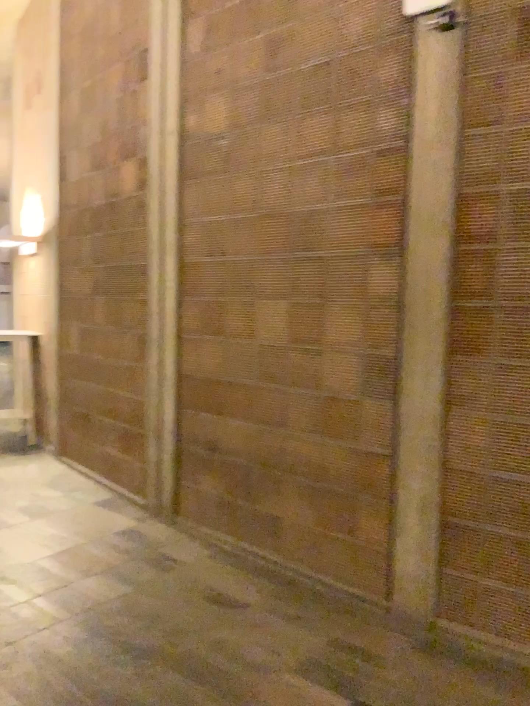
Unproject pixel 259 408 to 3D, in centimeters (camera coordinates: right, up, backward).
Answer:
(-4, -34, -351)

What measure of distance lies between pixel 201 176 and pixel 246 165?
1.28ft

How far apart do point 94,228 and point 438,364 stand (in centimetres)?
337

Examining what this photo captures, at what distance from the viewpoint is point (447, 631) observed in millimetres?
2760

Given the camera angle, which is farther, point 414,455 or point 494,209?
point 414,455

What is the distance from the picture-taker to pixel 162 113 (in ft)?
13.1

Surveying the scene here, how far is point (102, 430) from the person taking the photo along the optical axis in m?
4.90

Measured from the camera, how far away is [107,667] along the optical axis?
2.45 meters

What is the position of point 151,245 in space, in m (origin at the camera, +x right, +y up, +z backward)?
(-0.79, 0.73, -4.10)

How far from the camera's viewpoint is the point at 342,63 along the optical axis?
3031 mm

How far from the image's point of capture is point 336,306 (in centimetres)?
311

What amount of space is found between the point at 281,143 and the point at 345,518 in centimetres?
210

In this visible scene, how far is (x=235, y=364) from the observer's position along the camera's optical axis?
3.63 meters

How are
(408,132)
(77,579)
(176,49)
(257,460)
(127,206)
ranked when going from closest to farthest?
(408,132)
(77,579)
(257,460)
(176,49)
(127,206)

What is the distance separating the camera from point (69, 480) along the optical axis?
492 centimetres

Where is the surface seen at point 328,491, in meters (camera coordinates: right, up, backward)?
(0.34, -0.76, -3.21)

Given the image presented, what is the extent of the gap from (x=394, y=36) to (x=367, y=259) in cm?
106

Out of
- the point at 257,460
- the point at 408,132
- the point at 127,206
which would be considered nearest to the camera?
the point at 408,132

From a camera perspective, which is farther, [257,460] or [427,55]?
[257,460]

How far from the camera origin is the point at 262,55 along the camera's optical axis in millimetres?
3398

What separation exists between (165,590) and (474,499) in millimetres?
1651

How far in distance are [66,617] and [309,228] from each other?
91.0 inches

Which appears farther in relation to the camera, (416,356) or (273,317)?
(273,317)
